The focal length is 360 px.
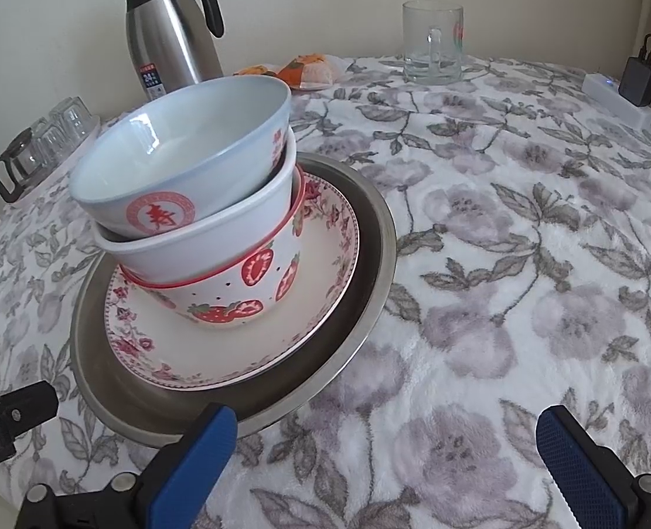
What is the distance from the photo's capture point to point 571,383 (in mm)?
176

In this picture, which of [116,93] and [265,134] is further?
[116,93]

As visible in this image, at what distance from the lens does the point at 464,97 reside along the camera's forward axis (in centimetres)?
38.4

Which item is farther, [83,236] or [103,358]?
[83,236]

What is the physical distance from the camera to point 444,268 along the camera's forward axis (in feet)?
0.81

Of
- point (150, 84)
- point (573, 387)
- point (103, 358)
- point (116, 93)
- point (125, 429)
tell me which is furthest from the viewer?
point (116, 93)

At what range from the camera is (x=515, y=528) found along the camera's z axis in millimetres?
134

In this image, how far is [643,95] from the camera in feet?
0.97

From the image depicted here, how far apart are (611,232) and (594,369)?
0.13 meters

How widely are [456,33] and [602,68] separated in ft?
1.20

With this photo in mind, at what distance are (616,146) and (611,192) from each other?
11.6cm

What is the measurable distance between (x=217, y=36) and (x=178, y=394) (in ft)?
1.49

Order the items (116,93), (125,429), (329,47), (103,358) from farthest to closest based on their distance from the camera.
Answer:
(116,93), (329,47), (103,358), (125,429)

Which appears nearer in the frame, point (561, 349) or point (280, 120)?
point (280, 120)

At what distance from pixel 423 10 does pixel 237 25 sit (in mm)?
340

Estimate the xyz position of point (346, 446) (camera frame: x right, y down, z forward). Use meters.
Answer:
(0.009, 0.103, 0.187)

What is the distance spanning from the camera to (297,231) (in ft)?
0.61

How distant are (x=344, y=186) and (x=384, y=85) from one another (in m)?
0.29

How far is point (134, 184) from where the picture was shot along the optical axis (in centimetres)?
17.3

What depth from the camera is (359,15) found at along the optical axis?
0.50 m

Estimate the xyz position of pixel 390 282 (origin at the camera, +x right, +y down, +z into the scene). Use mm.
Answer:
(33, 9, 180)

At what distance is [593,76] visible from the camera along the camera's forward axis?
0.37 meters

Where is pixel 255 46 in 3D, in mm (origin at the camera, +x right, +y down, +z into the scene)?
(-139, -391, 557)
